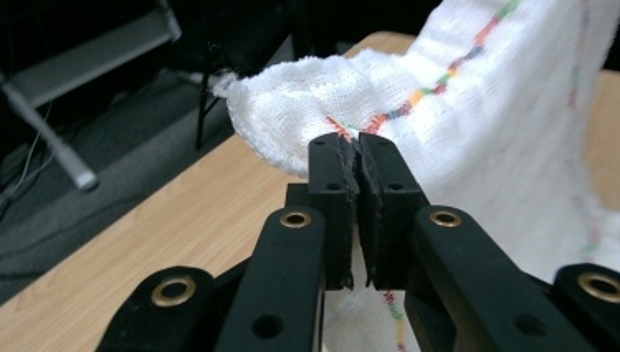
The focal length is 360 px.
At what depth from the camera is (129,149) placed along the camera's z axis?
1.671 metres

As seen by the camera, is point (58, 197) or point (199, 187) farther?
point (58, 197)

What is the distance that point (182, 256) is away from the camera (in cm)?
33.8

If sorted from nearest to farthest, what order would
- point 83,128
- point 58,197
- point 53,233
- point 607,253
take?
1. point 607,253
2. point 53,233
3. point 58,197
4. point 83,128

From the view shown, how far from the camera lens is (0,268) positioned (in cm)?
127.9

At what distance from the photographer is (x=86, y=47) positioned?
5.465ft

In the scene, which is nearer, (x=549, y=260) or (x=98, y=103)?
(x=549, y=260)

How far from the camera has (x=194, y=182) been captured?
0.413m

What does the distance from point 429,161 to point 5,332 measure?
1.233 feet

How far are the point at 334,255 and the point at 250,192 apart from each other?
0.309 metres

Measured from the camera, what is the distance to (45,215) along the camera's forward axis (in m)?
1.436

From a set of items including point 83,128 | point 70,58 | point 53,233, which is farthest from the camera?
point 83,128

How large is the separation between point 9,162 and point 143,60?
82.5cm

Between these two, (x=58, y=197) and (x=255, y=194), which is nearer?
(x=255, y=194)

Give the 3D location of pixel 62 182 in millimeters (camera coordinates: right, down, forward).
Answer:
(-1064, 29, 1576)

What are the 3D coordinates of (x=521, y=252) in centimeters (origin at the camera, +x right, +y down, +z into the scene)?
(12.9, 4.7, 21.3)

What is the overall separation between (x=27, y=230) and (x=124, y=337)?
1709 millimetres

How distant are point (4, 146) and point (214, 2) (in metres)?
1.203

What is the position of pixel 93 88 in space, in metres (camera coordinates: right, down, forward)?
(-1.125, -0.456, 1.899)

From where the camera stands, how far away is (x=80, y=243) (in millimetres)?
1298

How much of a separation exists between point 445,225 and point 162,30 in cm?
206.8

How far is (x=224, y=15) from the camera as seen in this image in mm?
1486

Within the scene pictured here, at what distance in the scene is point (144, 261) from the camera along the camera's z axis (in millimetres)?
342
